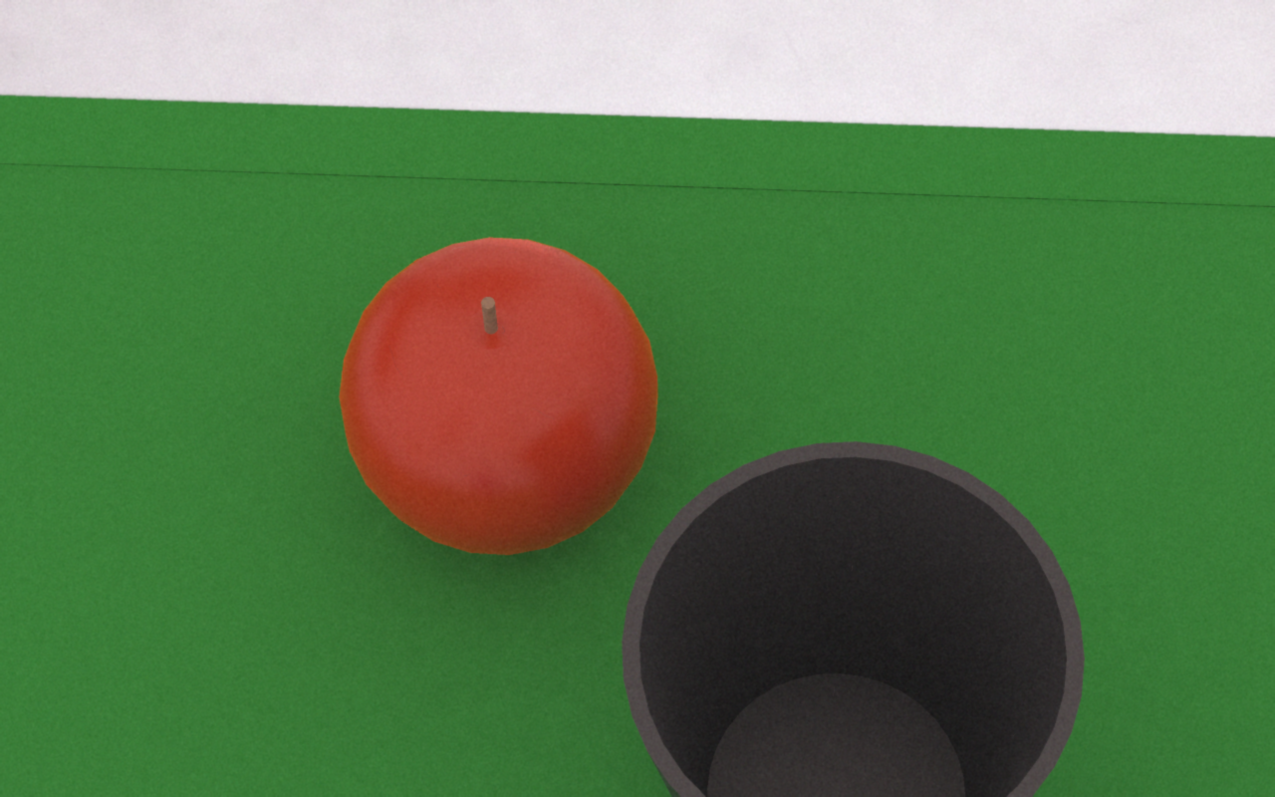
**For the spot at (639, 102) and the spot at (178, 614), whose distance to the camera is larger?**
spot at (639, 102)

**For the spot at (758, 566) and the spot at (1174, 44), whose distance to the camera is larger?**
spot at (1174, 44)

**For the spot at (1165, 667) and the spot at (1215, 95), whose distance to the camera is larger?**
spot at (1215, 95)

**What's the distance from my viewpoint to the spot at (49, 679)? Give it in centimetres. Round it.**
64

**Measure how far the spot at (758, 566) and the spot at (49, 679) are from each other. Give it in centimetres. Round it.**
15

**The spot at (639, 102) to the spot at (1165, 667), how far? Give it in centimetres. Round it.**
147

